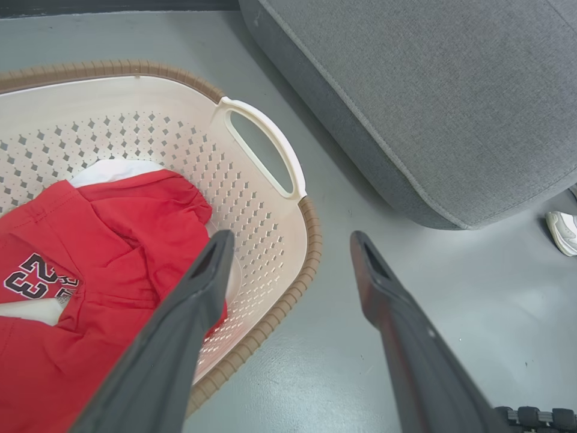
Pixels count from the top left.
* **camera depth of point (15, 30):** 0.339m.
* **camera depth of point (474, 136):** 0.313m.
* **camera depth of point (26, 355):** 0.202m.
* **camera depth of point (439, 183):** 0.359m.
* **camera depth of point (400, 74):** 0.337m.
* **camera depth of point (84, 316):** 0.225m.
